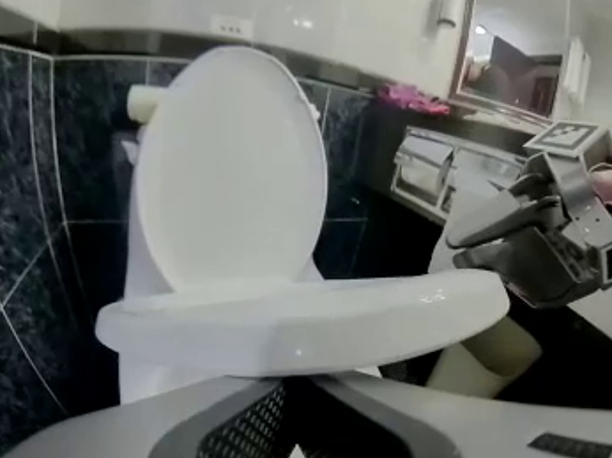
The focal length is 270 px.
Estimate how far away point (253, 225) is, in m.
0.507
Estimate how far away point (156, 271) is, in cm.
45.4
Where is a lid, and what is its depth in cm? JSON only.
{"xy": [232, 174], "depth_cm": 47.2}
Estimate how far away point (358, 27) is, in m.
0.634
